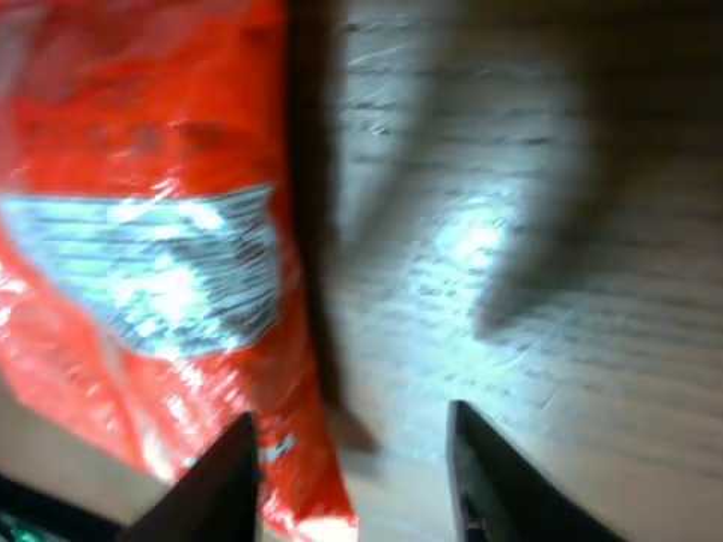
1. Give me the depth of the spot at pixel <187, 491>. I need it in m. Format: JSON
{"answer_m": 0.063}
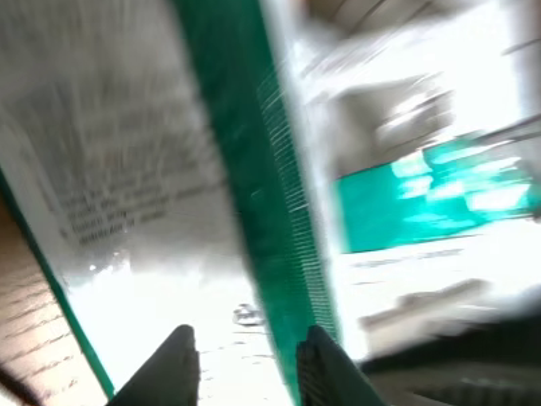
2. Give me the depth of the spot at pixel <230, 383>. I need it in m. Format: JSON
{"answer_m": 0.149}
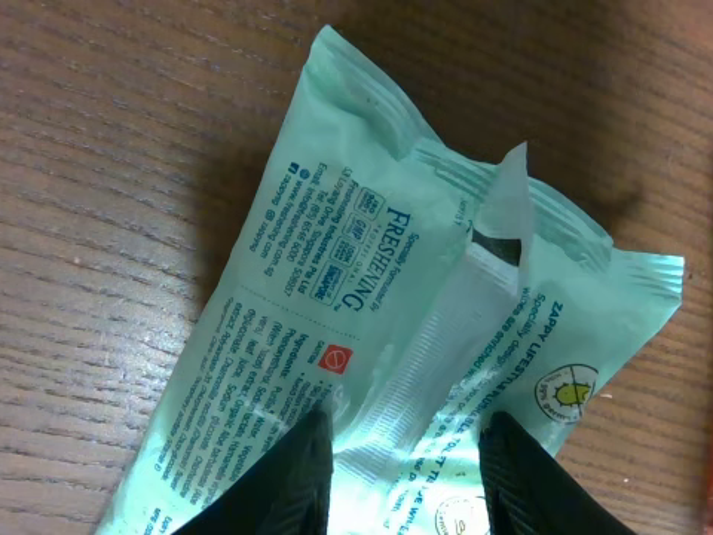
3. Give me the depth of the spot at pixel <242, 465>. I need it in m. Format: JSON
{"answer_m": 0.096}
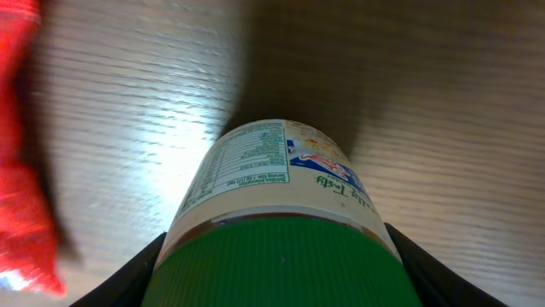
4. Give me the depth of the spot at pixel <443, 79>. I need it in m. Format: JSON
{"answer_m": 0.113}
